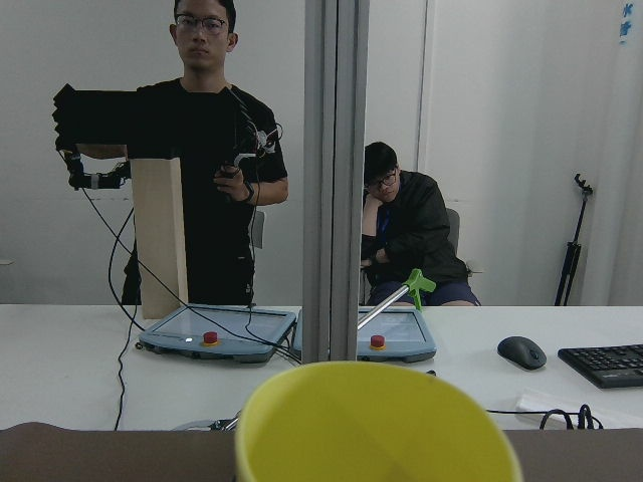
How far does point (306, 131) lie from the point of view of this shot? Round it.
46 centimetres, roughly.

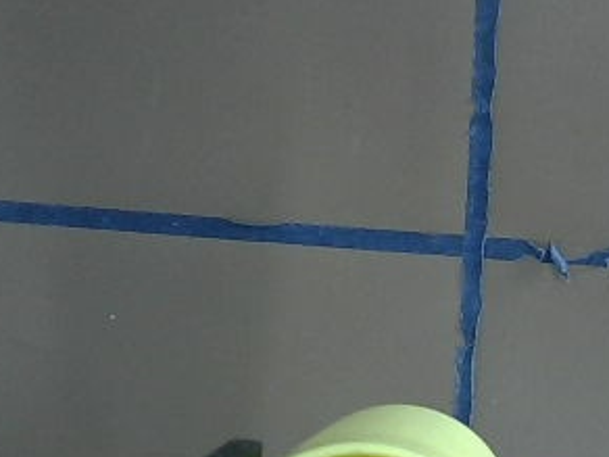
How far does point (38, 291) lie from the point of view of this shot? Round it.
47 centimetres, roughly.

